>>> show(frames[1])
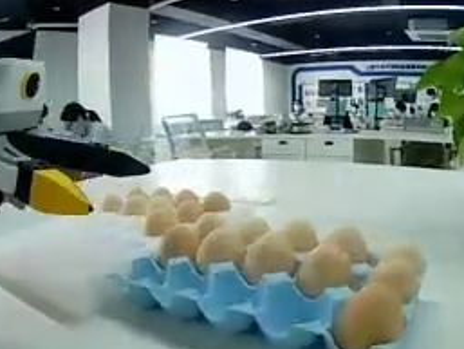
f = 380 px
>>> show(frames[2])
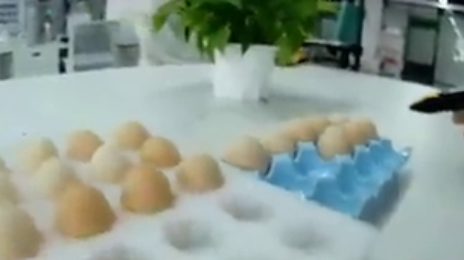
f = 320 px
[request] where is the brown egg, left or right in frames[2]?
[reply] left
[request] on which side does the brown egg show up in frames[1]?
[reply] right
